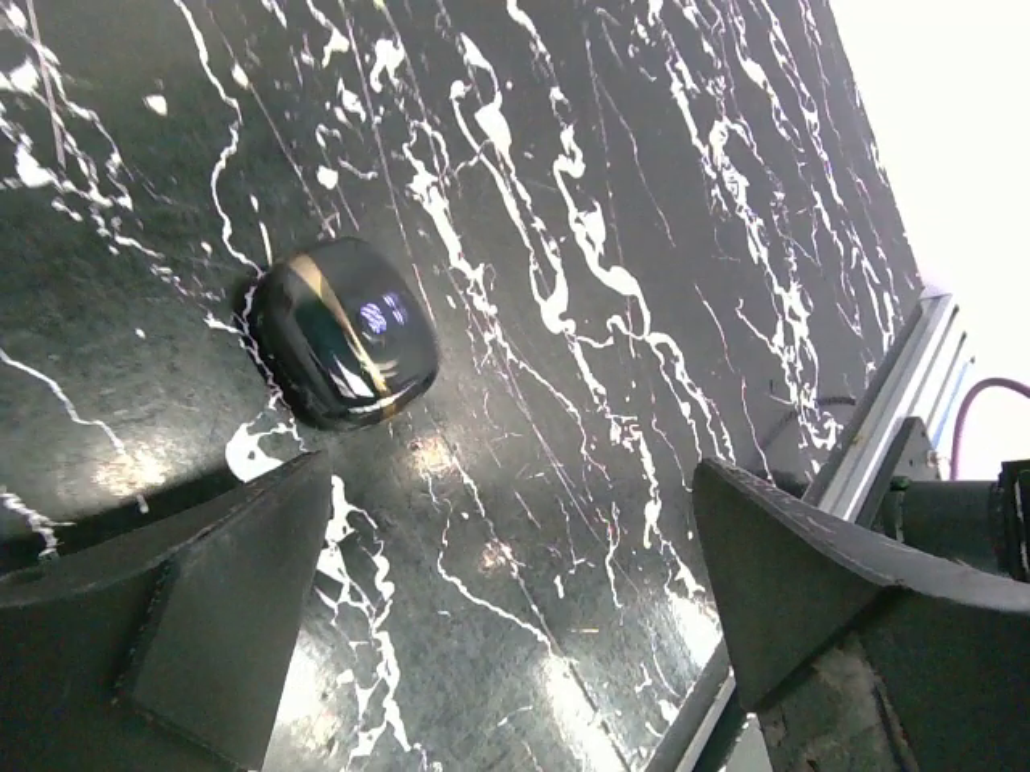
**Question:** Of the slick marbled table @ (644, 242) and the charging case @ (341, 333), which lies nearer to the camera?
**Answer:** charging case

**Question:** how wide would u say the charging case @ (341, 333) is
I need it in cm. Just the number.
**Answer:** 4.9

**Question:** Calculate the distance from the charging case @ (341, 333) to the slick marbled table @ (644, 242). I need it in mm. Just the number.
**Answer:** 181

